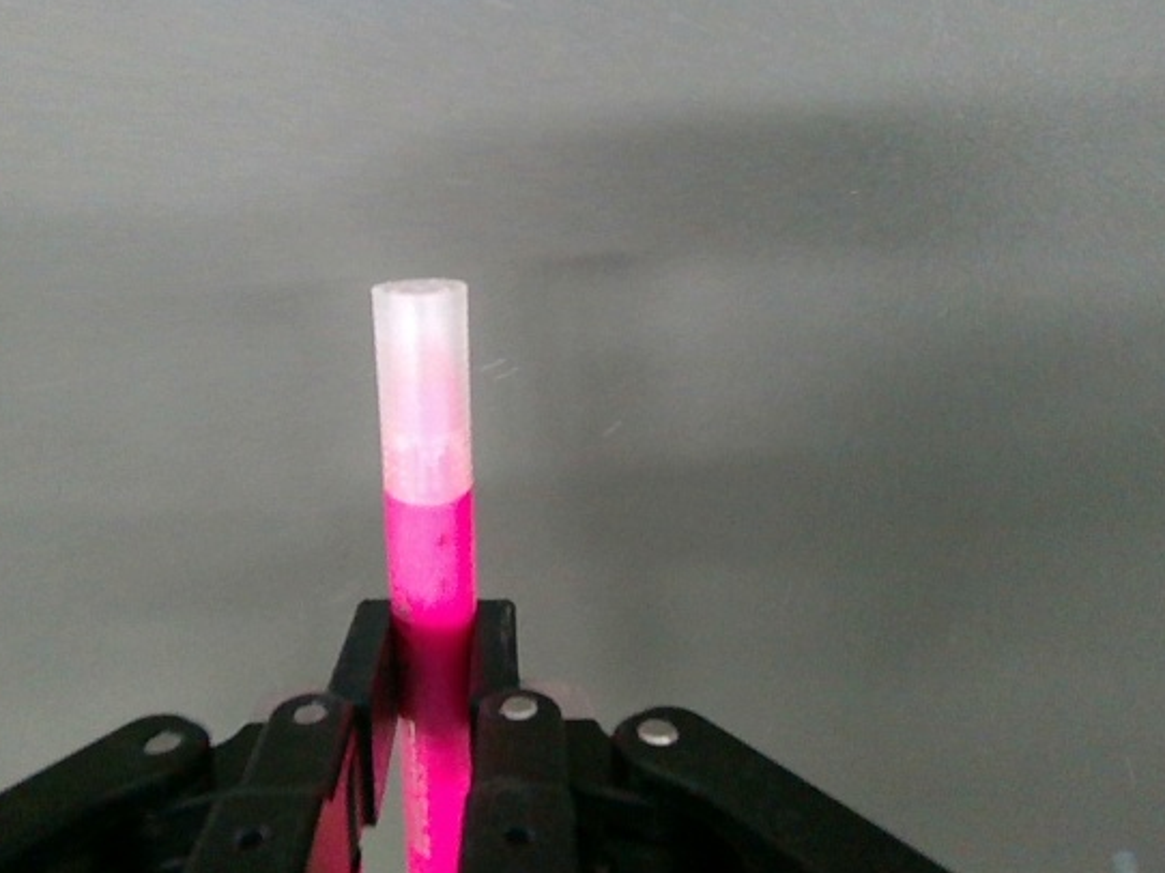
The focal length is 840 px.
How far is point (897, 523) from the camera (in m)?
0.229
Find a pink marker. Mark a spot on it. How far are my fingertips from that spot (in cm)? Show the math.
Where the fingertips would meet: pixel (438, 685), depth ≈ 16.4 cm
Pink marker: pixel (424, 312), depth ≈ 13.6 cm
Ahead = object depth - fingertip depth = 13.6 - 16.4 = -2.8 cm
Right of the fingertips ≈ 0.0 cm
Down from the fingertips ≈ -7.2 cm
Distance = √(ahead² + right² + down²) = √((-2.8)² + 0.0² + (-7.2)²) = 7.7 cm
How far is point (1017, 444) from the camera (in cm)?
21.8
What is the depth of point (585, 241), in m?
0.200
